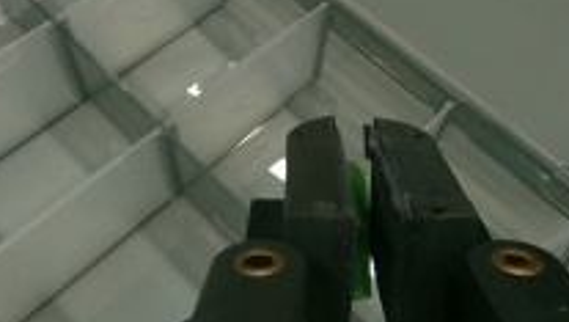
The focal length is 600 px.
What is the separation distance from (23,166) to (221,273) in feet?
0.478

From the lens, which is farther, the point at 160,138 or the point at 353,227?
the point at 160,138

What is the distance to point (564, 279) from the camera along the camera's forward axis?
0.067 meters

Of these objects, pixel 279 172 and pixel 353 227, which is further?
pixel 279 172

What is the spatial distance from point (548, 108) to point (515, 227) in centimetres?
4.7

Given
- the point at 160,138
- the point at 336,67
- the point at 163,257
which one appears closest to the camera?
the point at 160,138

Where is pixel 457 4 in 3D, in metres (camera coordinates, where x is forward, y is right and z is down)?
(0.231, 0.068, -0.062)

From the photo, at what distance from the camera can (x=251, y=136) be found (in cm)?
20.2

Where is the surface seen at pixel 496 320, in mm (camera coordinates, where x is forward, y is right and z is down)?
(62, 22, 17)

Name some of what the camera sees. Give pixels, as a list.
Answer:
- open organizer box [136,122]

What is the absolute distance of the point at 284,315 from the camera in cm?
6.3

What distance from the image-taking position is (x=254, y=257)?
0.074 metres

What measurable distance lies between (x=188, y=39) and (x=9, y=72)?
6.8 cm

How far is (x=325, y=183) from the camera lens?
3.34 inches

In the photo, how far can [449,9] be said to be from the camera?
229 millimetres

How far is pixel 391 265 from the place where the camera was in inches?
3.27

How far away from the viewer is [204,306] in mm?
65

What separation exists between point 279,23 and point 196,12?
0.031 metres
